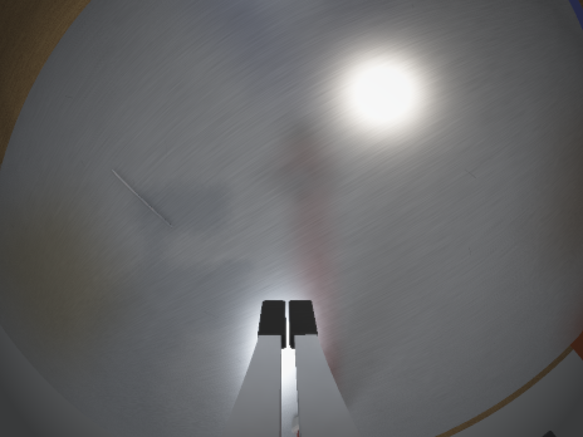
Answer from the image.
1. In this picture, how far from the camera is pixel 283,392? Answer in a sentence.
It's roughly 11.1 inches from the lens.
2. In this picture, how far from the camera is pixel 468,260? Answer in a sentence.
It's roughly 8.0 inches from the lens.
3. In this picture, how far from the camera is pixel 299,54? Answer in a sentence.
It's roughly 6.0 inches from the lens.
4. In this picture, how far from the camera is pixel 214,33? Answer in a sentence.
It's roughly 5.8 inches from the lens.
5. In this picture, how far from the camera is pixel 160,211? Answer in a sentence.
It's roughly 7.9 inches from the lens.
6. In this picture, how far from the camera is pixel 378,256? Answer in a sentence.
It's roughly 8.1 inches from the lens.
